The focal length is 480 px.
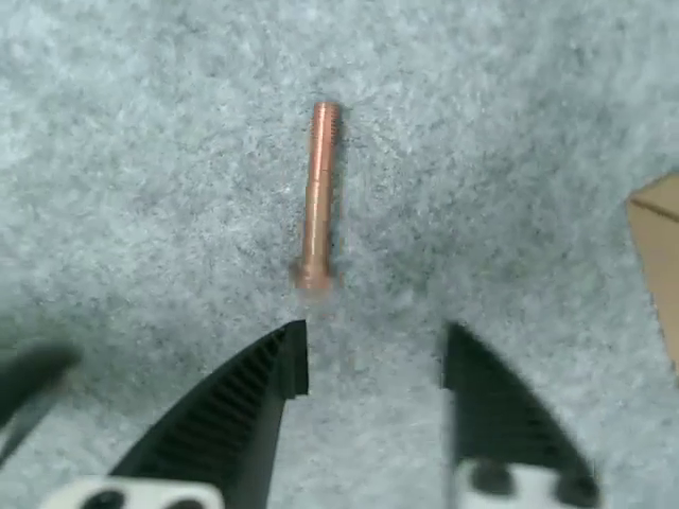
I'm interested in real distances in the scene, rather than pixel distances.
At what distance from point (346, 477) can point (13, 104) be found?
0.229 meters

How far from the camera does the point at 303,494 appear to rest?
0.856 feet

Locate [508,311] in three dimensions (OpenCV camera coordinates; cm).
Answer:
(8.2, 2.7, 23.2)

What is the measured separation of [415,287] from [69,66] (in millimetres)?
160

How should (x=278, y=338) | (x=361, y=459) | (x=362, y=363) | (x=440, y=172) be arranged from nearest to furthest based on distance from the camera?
(x=278, y=338) < (x=440, y=172) < (x=362, y=363) < (x=361, y=459)

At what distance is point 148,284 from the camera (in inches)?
7.86

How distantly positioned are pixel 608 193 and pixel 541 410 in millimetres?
156

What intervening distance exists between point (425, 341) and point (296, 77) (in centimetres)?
13.4

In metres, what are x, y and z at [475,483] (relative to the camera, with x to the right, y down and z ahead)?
(0.021, 0.035, 0.074)

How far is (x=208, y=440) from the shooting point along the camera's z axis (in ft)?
0.289

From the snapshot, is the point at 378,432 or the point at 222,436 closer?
the point at 222,436

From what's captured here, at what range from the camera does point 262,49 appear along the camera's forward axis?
0.559ft

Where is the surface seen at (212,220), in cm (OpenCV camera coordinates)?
(-5.0, -1.4, 19.3)

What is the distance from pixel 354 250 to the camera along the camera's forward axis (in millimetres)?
207

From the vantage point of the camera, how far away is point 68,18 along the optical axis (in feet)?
0.519

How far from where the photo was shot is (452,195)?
20.4 centimetres

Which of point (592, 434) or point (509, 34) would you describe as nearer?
point (509, 34)

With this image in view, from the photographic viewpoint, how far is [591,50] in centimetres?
18.8

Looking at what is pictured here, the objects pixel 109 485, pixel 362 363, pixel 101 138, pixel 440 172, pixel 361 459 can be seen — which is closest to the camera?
pixel 109 485

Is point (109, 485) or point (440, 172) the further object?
point (440, 172)

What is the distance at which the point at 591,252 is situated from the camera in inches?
8.88

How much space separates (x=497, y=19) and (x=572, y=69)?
0.038 metres

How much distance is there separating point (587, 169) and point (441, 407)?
0.135m
